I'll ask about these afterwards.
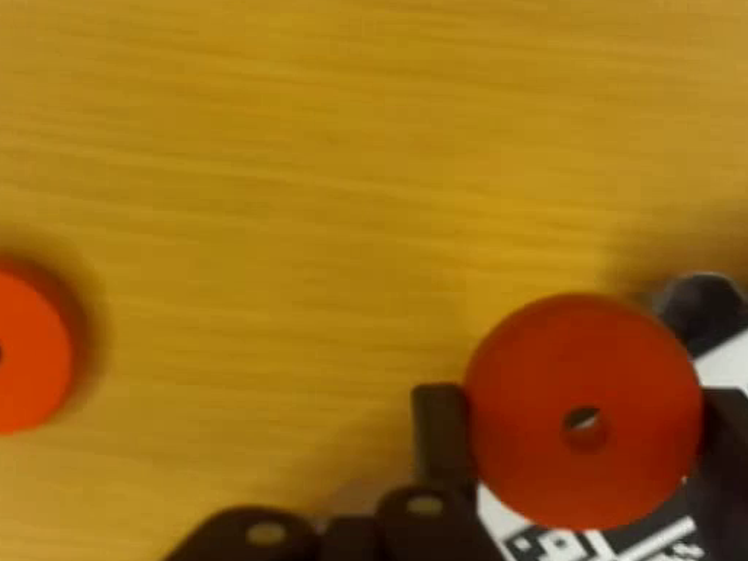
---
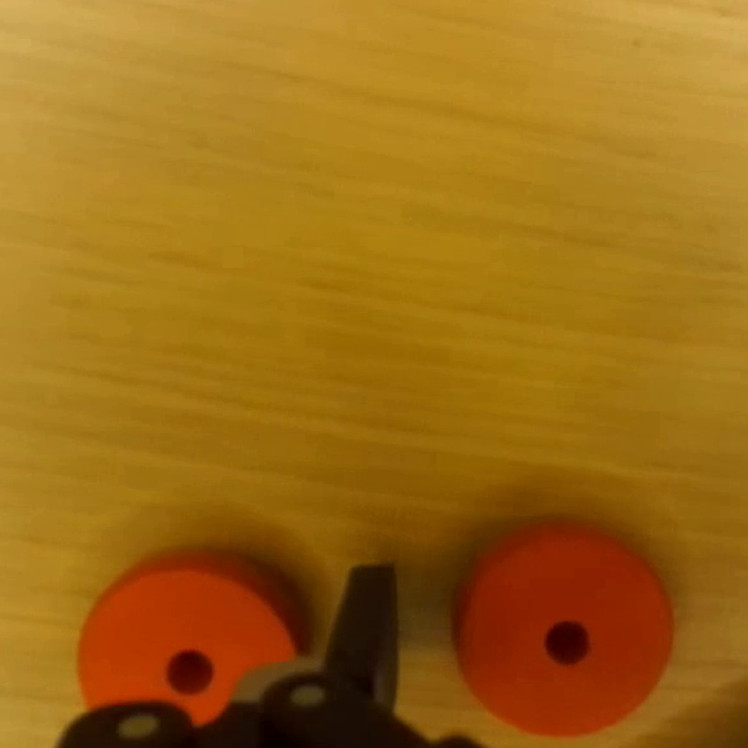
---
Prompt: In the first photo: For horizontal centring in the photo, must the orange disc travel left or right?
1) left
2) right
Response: 1

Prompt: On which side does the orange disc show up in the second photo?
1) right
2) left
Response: 1

